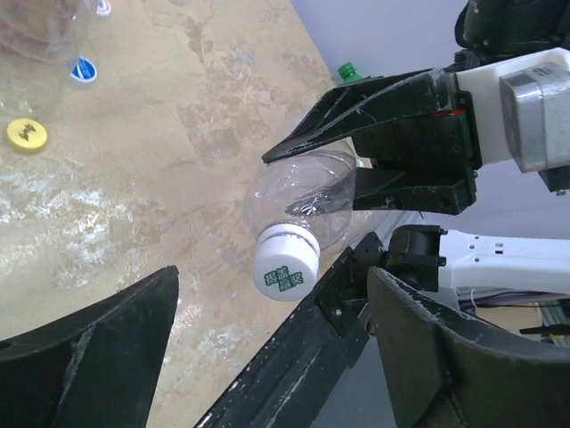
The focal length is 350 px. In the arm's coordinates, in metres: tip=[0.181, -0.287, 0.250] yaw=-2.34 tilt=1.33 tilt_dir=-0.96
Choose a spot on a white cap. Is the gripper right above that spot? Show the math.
White cap: pixel (286, 265)
Where the gripper would land: (260, 277)
Offset right in the image ≈ 0.006 m
Offset up in the image ≈ 0.005 m
Image right, in the arm's axes = (cos(yaw), sin(yaw)) = (cos(-2.34), sin(-2.34)) = (-0.696, -0.718)
Image up, in the arm's axes = (-sin(yaw), cos(yaw)) = (0.718, -0.696)
Move = offset right · image right + offset up · image up = 0.006 · (-0.696, -0.718) + 0.005 · (0.718, -0.696) = (-0.001, -0.008) m
New position = tip + move = (0.181, -0.287) + (-0.001, -0.008) = (0.180, -0.295) m
Length of the move = √((-0.001)² + (-0.008)²) = 0.008 m
Lined up (within 0.02 m)? 0.008 < 0.02, so yes
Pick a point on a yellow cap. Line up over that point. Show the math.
Yellow cap: pixel (27, 135)
Where the gripper would land: (260, 277)
Offset right in the image ≈ -0.107 m
Offset up in the image ≈ 0.150 m
Image right, in the arm's axes = (cos(yaw), sin(yaw)) = (cos(-2.34), sin(-2.34)) = (-0.696, -0.718)
Image up, in the arm's axes = (-sin(yaw), cos(yaw)) = (0.718, -0.696)
Move = offset right · image right + offset up · image up = -0.107 · (-0.696, -0.718) + 0.150 · (0.718, -0.696) = (0.182, -0.028) m
New position = tip + move = (0.181, -0.287) + (0.182, -0.028) = (0.363, -0.315) m
Length of the move = √(0.182² + (-0.028)²) = 0.184 m
Lined up before the move (within 0.02 m)? 0.184 ≥ 0.02, so no
